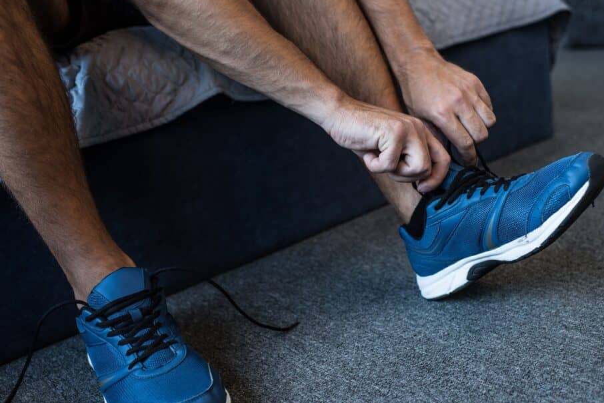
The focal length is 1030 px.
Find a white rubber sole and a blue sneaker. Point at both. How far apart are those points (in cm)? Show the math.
White rubber sole: at (499, 253), depth ~ 130.7 cm
Blue sneaker: at (495, 220), depth ~ 129.5 cm
Offset in the image plane ~ 4.3 cm
Depth offset = 130.7 - 129.5 = 1.2 cm
Distance = sqrt(offset in the image plane**2 + depth offset**2) = sqrt(4.3**2 + 1.2**2) = 4.5 cm
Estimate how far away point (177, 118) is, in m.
1.553
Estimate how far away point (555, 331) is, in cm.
126.7
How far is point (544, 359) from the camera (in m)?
1.217
